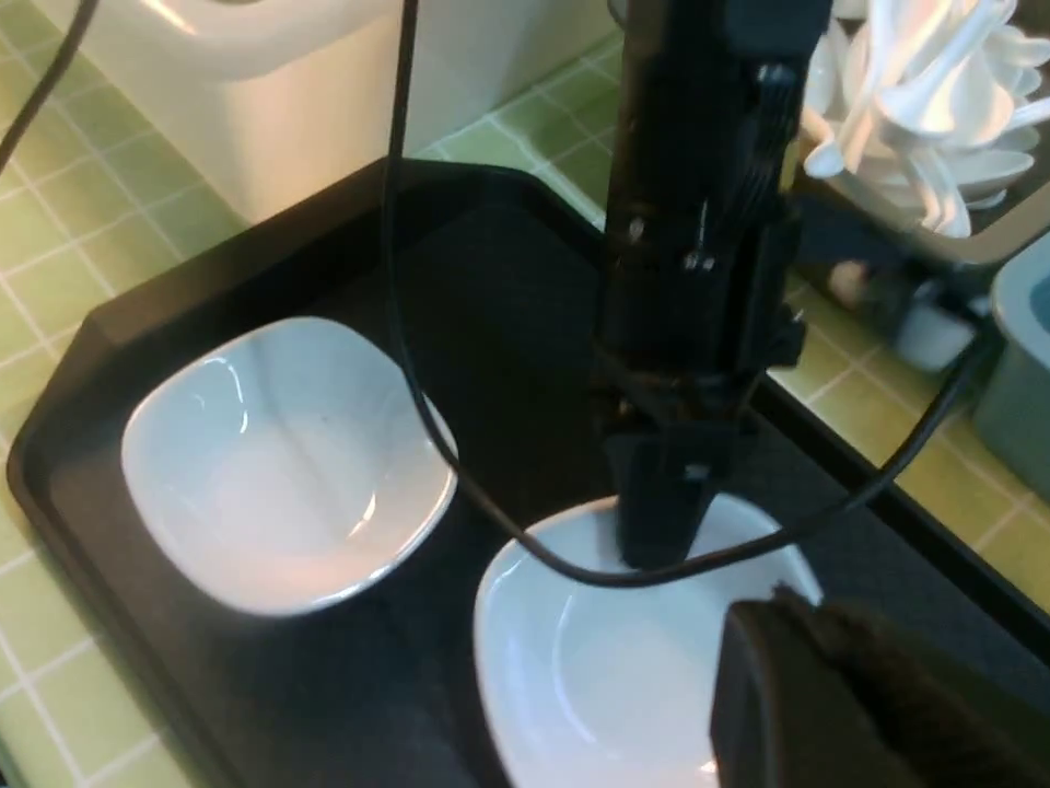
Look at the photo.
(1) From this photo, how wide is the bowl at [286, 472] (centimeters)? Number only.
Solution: 12.1
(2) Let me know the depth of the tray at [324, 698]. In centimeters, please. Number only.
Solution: 38.6
